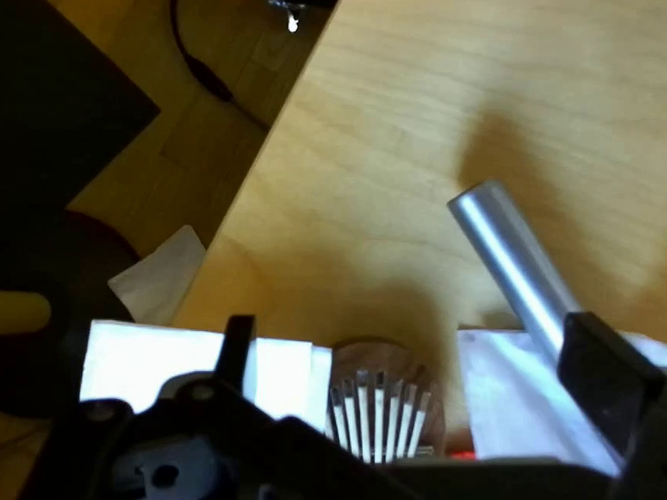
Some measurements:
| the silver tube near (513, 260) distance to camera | 8.1 in |
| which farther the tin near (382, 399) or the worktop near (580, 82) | the worktop |
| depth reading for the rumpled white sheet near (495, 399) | 8.2 in |
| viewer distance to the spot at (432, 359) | 8.7 in |
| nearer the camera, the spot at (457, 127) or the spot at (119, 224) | the spot at (457, 127) |
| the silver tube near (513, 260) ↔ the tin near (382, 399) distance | 2.7 in |
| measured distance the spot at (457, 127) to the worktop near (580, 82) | 2.1 in |
